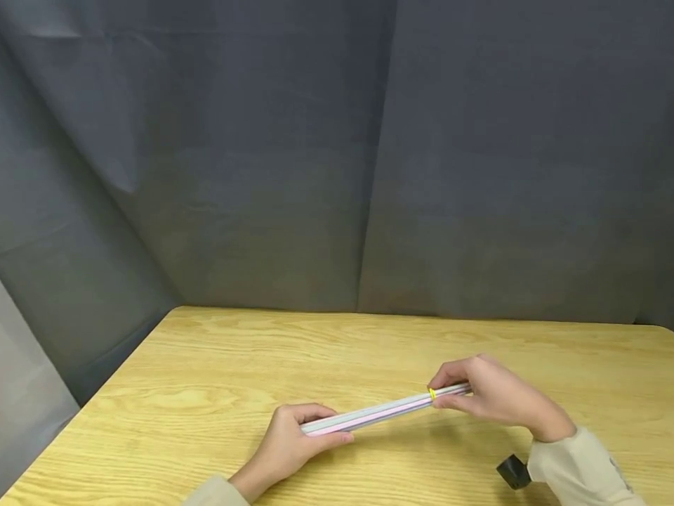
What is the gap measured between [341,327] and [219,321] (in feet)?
0.808

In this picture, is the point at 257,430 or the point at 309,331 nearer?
the point at 257,430

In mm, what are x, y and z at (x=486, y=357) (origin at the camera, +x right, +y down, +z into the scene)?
(169, 131, 377)

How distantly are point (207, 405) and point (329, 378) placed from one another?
18.4cm

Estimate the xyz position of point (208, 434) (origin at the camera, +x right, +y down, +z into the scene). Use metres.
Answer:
(-0.174, 0.274, 0.483)

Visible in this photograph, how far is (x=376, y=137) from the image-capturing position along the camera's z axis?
0.448 metres

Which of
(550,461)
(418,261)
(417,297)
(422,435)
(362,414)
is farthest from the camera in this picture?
(417,297)

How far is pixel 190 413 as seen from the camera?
0.518 metres

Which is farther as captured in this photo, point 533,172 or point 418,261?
point 418,261

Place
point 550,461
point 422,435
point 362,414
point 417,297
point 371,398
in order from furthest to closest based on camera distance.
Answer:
point 417,297
point 371,398
point 422,435
point 362,414
point 550,461

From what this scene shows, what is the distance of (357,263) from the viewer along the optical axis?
0.608 metres

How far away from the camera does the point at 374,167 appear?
479 mm

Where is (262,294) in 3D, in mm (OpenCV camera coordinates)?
(-147, 93, 702)

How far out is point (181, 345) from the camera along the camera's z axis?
0.653m

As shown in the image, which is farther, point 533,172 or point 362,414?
point 533,172

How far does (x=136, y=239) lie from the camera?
0.609 m

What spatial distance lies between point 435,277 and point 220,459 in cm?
43.0

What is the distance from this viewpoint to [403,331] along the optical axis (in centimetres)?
63.8

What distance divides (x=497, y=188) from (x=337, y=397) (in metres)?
0.416

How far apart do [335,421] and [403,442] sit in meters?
0.106

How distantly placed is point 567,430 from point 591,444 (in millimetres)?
21

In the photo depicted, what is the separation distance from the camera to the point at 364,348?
23.83 inches

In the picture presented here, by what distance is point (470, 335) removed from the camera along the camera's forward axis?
0.618m
